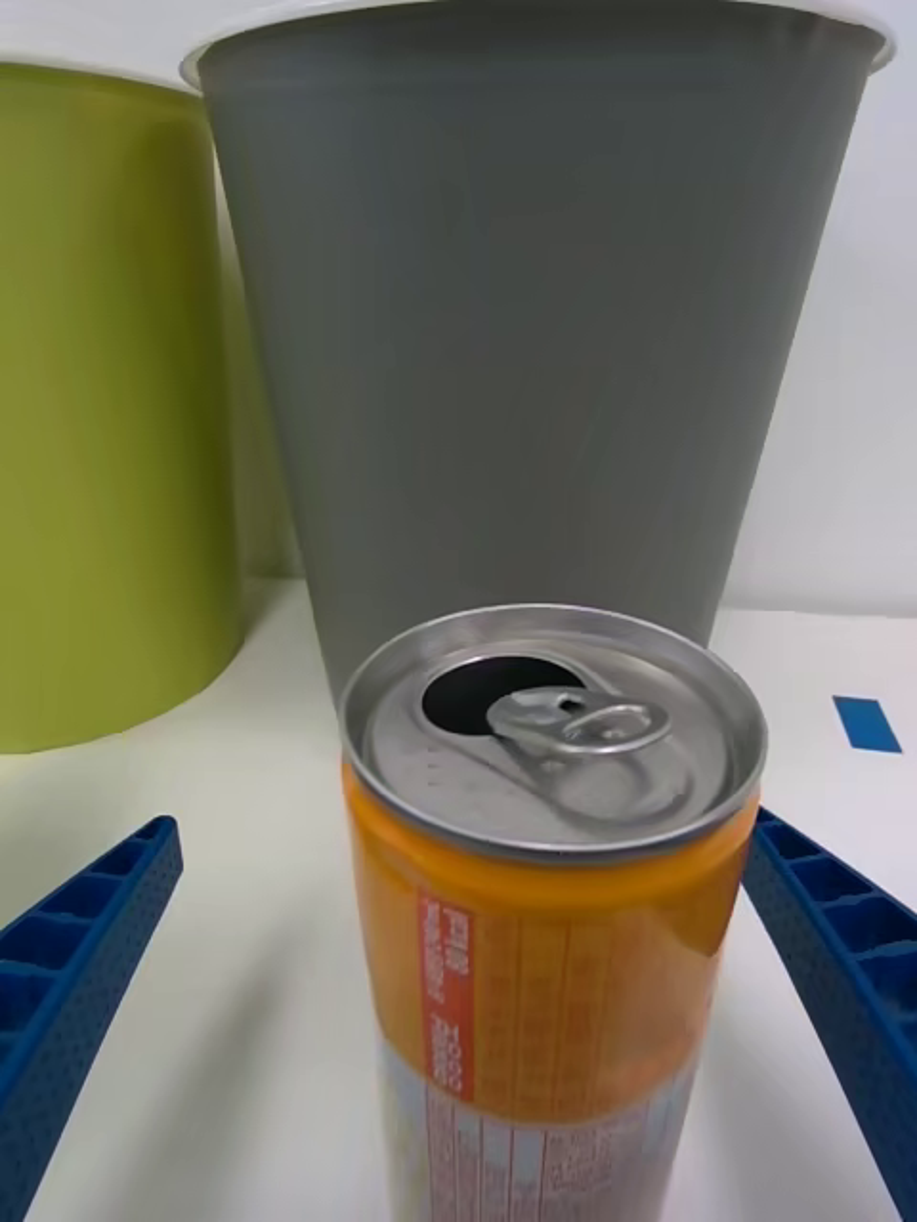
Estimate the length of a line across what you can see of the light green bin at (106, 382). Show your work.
Actual span ≈ 22.9 cm
Edge pixels: (121, 79), (121, 728)
Span in pixels = 728 − 79 = 649 px
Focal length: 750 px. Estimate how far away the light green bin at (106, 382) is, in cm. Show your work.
Depth = focal length × actual span ÷ span in pixels = 750 × 22.9 ÷ 649 = 26.5 cm
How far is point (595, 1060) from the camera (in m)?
0.09
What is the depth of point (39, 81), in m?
0.20
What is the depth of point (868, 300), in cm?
33.2
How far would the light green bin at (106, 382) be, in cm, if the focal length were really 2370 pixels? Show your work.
Depth = focal length × actual span ÷ span in pixels = 2370 × 22.9 ÷ 649 = 83.6 cm
